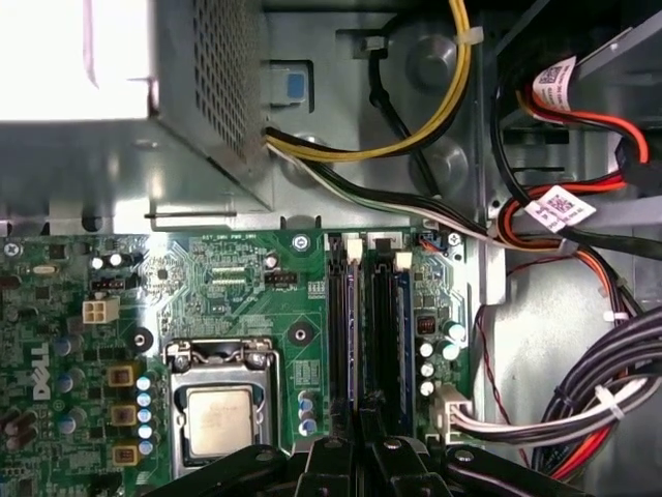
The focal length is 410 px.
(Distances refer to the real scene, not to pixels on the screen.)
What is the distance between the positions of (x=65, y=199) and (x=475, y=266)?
6.93 inches

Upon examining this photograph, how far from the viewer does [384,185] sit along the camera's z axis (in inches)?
8.02

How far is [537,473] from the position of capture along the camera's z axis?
8.8 centimetres

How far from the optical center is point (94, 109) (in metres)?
0.050

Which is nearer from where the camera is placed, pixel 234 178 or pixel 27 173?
pixel 27 173

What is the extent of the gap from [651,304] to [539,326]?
0.067 m

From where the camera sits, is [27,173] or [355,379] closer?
[27,173]

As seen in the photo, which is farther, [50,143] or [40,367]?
[40,367]

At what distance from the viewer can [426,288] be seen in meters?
0.196

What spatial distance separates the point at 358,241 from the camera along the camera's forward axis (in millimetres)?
176

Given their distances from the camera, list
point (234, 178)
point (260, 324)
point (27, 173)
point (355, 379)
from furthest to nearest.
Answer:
point (260, 324) > point (355, 379) > point (234, 178) > point (27, 173)

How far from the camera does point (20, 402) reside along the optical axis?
0.620 feet

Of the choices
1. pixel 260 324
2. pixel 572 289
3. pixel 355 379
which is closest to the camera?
pixel 355 379

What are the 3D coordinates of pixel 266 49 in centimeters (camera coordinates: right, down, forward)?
(-2.8, -9.1, 18.1)

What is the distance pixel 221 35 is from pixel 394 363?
0.465 ft

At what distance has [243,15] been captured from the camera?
0.124 meters

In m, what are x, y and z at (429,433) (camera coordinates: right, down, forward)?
(0.046, 0.083, 0.189)

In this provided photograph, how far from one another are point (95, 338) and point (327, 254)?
11.5 cm

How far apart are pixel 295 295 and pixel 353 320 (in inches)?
1.27

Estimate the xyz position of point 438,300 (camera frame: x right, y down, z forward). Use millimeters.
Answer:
(52, 22, 196)

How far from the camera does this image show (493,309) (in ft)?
0.694

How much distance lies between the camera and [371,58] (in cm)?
20.1

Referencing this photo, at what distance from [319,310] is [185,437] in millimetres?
85
